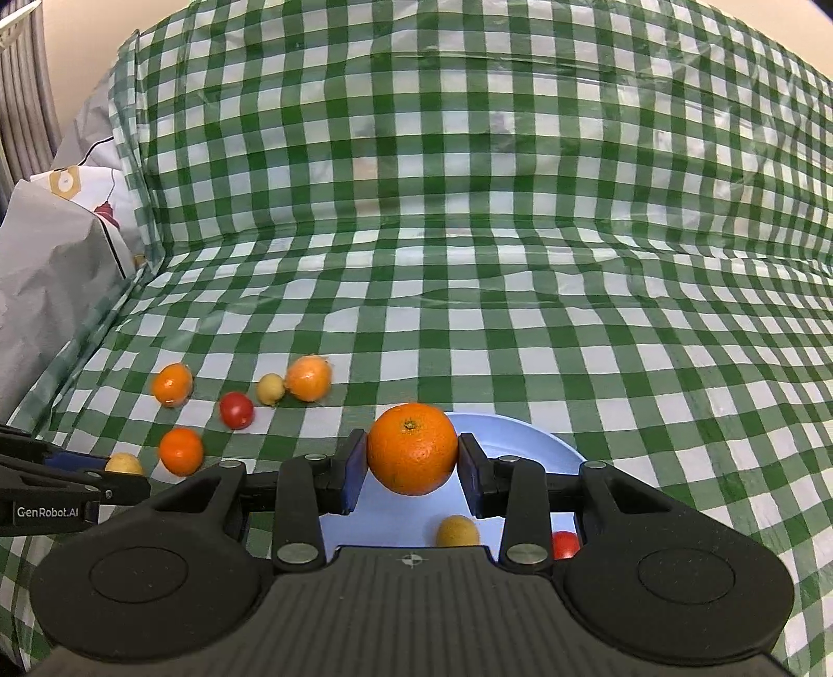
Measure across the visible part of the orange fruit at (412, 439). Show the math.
Physical size ≈ 3.3 cm
Opposite edges: (412, 403), (412, 495)
Size in the image = 495 - 403 = 92 px
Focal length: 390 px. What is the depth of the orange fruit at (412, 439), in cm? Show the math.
Depth = focal length × physical size / size in the image = 390 × 3.3 / 92 = 14.0 cm
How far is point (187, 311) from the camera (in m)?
0.414
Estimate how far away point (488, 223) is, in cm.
51.7
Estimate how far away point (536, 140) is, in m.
0.452
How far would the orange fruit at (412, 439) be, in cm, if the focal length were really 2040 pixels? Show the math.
Depth = focal length × physical size / size in the image = 2040 × 3.3 / 92 = 73.2 cm
